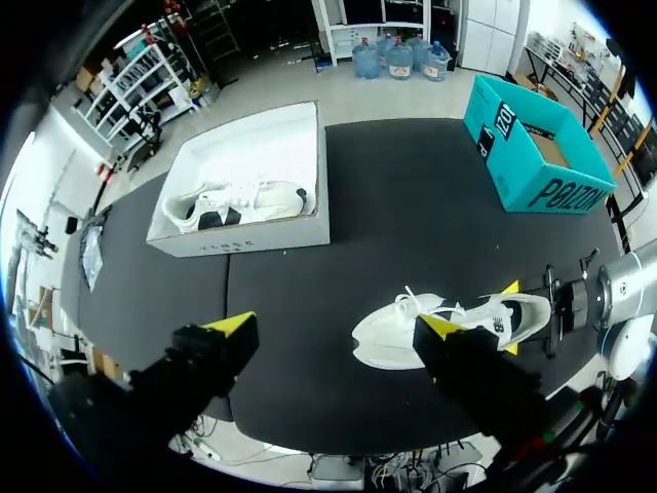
pixel column 462, row 216 range from camera:
13.7 inches.
nearest pick (pixel column 206, row 147, pixel column 393, row 190):
Pixel column 393, row 190.
proximity winner pixel column 272, row 381 vs pixel column 232, row 187:
Pixel column 272, row 381.
pixel column 485, row 277 z-depth:
11.9 inches.
straight-line distance pixel column 232, row 187 to pixel column 206, row 147:
9.8 inches.
d(pixel column 285, row 203, pixel column 393, row 190):
7.8 inches.
pixel column 285, row 203 camera range:
13.8 inches.
distance pixel column 272, row 381 to pixel column 485, row 277:
15.8 inches.
